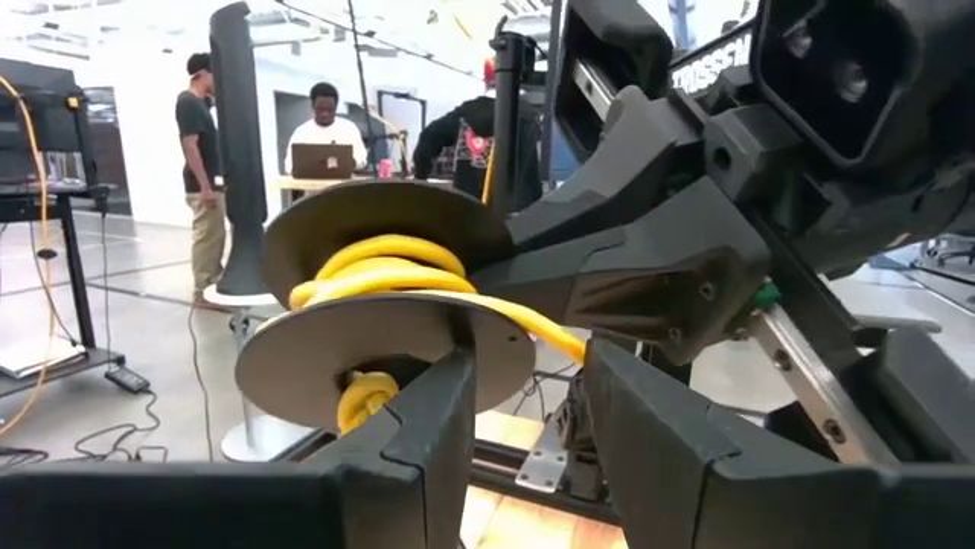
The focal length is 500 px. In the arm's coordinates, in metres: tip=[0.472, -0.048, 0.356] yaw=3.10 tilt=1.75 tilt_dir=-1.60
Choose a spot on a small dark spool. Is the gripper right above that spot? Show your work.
Small dark spool: pixel (381, 343)
Spot straight below the gripper: (537, 365)
Offset right in the image ~ -0.034 m
Offset up in the image ~ -0.004 m
Image right, in the arm's axes = (cos(yaw), sin(yaw)) = (cos(3.10), sin(3.10)) = (-0.999, 0.042)
Image up, in the arm's axes = (-sin(yaw), cos(yaw)) = (-0.042, -0.999)
Move = offset right * image right + offset up * image up = -0.034 * (-0.999, 0.042) + (-0.004) * (-0.042, -0.999) = (0.034, 0.003) m
Goal = tip + move = (0.472, -0.048) + (0.034, 0.003) = (0.506, -0.045) m
Distance to move = sqrt(0.034**2 + 0.003**2) = 0.034 m
Lined up (within 0.02 m)? 0.034 >= 0.02, so no
